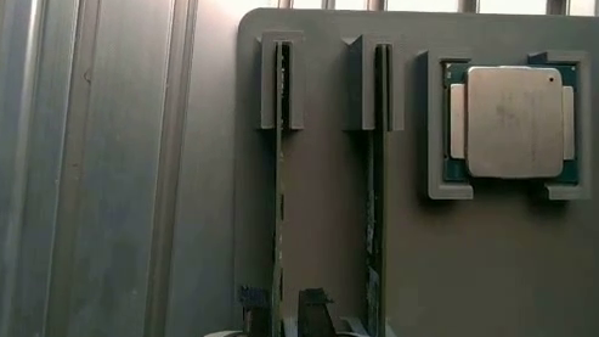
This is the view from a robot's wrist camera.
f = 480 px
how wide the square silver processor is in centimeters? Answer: The real width of the square silver processor is roughly 4 centimetres.
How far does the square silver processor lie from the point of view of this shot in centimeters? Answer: From the viewpoint of this photo, the square silver processor is 18 centimetres away.
